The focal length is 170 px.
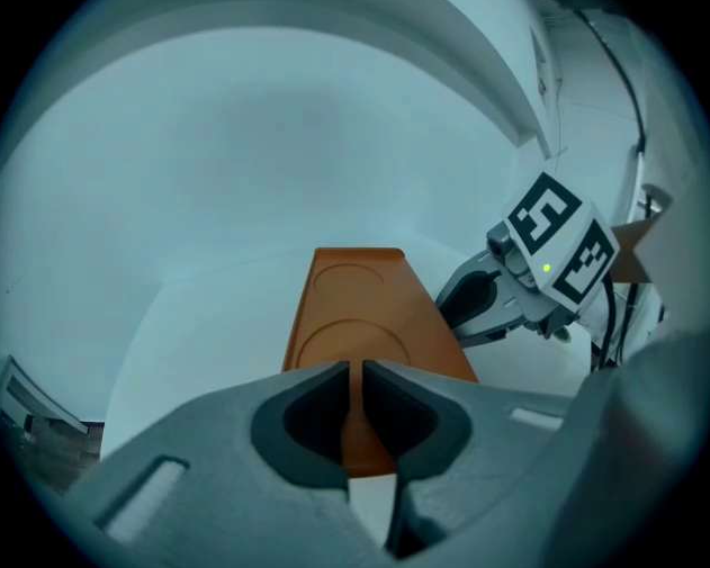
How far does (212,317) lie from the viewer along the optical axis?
25.4cm

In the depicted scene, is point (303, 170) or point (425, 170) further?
point (425, 170)

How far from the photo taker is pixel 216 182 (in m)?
0.278

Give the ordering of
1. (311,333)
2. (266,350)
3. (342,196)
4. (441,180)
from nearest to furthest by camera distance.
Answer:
(311,333) → (266,350) → (342,196) → (441,180)

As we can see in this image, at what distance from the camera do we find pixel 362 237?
1.766ft

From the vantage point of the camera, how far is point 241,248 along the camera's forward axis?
383 millimetres

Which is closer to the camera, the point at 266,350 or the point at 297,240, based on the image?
the point at 266,350

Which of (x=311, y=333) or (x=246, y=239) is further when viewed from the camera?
(x=246, y=239)

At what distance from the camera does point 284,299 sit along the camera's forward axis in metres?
0.306

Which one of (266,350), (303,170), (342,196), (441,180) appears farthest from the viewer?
(441,180)

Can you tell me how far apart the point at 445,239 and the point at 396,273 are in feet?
2.181

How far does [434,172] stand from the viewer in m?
0.516

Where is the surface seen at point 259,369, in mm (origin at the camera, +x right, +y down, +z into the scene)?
(-129, 116, 198)

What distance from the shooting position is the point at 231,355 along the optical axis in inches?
8.15

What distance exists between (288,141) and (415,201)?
444mm

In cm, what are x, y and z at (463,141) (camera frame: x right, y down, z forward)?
(42.6, -56.7, 48.3)

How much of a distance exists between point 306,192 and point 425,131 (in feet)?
1.449

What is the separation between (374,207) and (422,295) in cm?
41.4

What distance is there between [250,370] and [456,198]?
86.6cm

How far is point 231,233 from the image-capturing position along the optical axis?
1.157 feet

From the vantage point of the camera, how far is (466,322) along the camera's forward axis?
0.148 metres

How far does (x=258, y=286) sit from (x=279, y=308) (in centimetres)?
9.3

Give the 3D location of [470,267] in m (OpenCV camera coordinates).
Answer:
(0.132, -0.019, 0.171)
